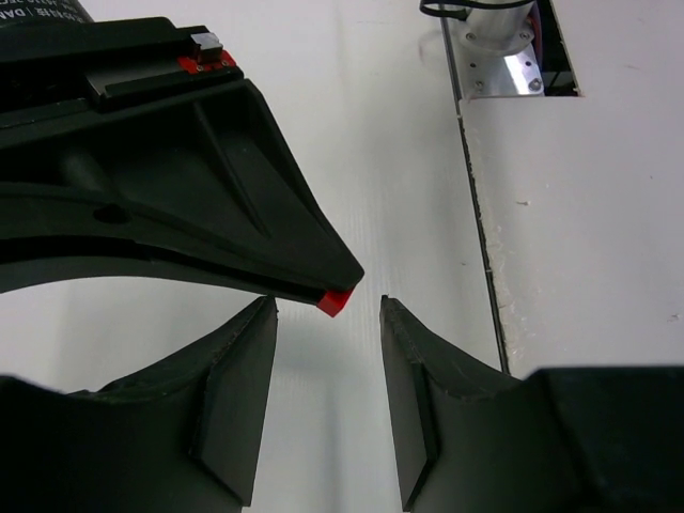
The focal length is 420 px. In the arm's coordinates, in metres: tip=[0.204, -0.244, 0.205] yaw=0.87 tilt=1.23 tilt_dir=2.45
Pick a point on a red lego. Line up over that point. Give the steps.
Red lego: at (336, 300)
Spot straight below the gripper: (327, 309)
Gap right in the picture ≈ 0.004 m
Gap up in the picture ≈ 0.002 m
Picture right, in the arm's axes = (cos(yaw), sin(yaw)) = (cos(0.87), sin(0.87)) = (0.645, 0.764)
Picture up, in the arm's axes = (-sin(yaw), cos(yaw)) = (-0.764, 0.645)
Move = gap right · picture right + gap up · picture up = 0.004 · (0.645, 0.764) + 0.002 · (-0.764, 0.645) = (0.001, 0.004) m
New position = tip + move = (0.204, -0.244) + (0.001, 0.004) = (0.205, -0.240) m
Length of the move = √(0.001² + 0.004²) = 0.004 m
Lined up before the move (within 0.02 m)? 0.004 < 0.02, so yes
